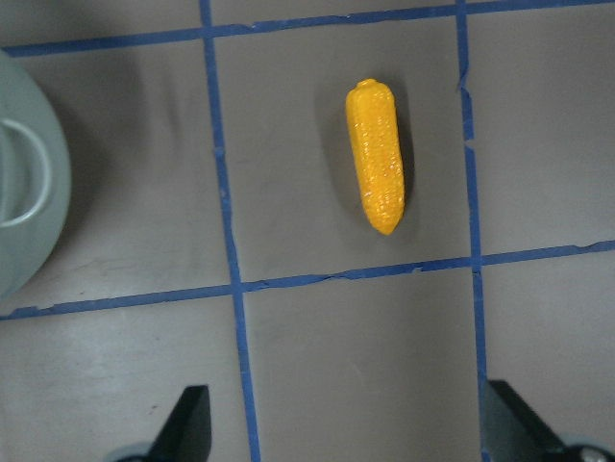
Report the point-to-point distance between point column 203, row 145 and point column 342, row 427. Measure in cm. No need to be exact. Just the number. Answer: 31
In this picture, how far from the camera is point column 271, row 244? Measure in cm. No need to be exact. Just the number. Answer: 43
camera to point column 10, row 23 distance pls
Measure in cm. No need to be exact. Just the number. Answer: 39
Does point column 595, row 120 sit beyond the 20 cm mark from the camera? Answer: yes
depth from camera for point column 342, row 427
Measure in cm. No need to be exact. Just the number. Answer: 45
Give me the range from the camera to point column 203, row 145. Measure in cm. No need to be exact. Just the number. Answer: 41
